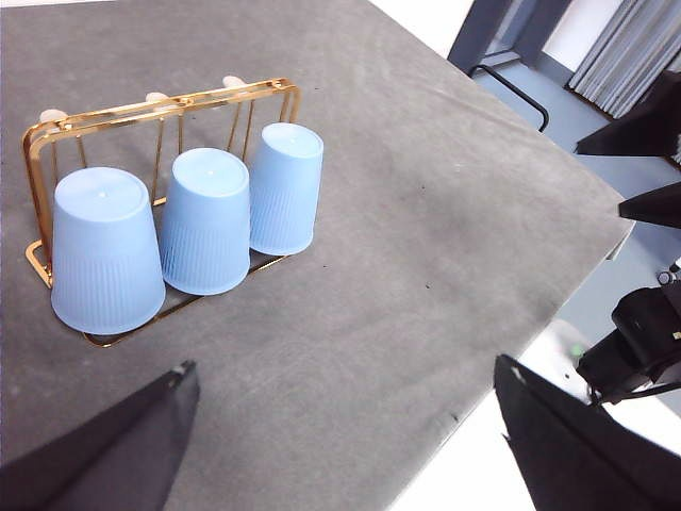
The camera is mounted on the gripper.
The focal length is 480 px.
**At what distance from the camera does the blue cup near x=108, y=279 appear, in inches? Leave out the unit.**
13.4

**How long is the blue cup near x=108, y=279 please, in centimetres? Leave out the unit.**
12.7

